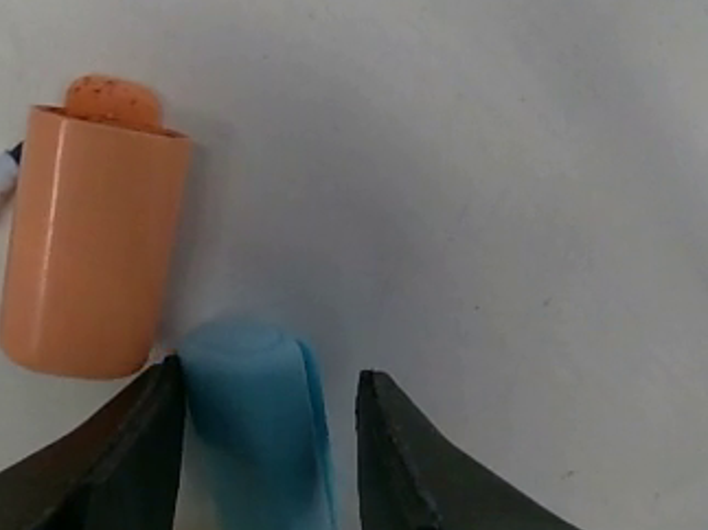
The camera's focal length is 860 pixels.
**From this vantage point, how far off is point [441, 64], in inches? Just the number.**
5.8

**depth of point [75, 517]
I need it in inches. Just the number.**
3.2

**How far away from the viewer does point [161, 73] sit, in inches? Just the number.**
5.3

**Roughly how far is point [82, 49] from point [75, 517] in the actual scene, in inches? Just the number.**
3.1

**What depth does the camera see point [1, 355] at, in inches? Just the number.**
5.5

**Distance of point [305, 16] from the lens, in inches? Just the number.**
5.5

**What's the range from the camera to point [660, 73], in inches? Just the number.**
6.3

